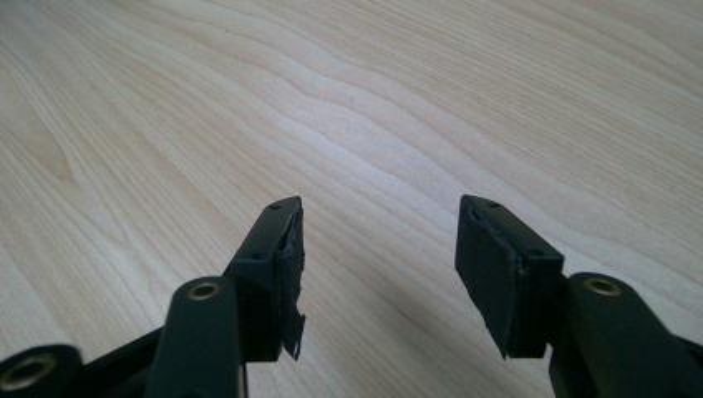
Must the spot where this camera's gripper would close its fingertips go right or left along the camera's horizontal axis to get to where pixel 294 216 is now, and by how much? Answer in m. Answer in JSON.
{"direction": "left", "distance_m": 0.023}

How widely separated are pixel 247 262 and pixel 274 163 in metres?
0.100

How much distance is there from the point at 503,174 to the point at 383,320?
79 mm

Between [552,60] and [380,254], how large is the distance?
13.0cm

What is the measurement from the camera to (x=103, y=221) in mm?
161

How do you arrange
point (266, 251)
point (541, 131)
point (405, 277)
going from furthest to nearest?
point (541, 131) → point (405, 277) → point (266, 251)

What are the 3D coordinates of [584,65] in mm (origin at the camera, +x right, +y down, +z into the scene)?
(114, -65, 173)

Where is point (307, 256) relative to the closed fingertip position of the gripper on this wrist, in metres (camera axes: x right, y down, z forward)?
(-0.026, 0.015, 0.034)

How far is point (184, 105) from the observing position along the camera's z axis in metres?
0.184

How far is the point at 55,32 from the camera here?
21.8 centimetres

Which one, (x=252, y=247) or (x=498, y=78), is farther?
(x=498, y=78)

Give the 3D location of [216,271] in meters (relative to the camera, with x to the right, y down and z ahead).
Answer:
(-0.055, 0.029, 0.147)

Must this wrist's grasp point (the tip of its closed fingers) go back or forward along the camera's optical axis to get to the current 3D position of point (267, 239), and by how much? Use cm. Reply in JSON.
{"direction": "back", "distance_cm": 3.3}

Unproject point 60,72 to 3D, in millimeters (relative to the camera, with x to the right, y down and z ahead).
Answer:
(-165, -73, 203)

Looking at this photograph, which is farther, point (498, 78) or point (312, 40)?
point (312, 40)

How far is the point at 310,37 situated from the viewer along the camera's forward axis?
0.644ft

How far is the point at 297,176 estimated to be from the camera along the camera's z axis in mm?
162

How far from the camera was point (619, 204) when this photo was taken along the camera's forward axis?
14.4cm

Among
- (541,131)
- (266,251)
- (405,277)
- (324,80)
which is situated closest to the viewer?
(266,251)

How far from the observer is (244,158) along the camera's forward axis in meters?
0.168

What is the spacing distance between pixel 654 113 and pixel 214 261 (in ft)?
0.662

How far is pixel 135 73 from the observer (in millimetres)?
197

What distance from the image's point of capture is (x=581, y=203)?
14.5 cm

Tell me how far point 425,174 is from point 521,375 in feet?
0.272

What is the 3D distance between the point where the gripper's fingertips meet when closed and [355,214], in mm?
40

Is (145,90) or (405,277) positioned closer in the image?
(405,277)

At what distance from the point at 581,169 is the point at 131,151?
0.206 m
